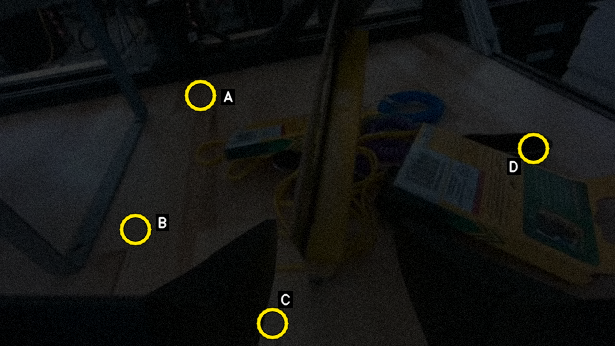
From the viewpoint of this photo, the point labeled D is 20.1 cm away.
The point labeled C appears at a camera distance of 14.9 cm.
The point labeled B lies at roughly 20.9 cm from the camera.
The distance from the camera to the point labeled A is 36.5 cm.
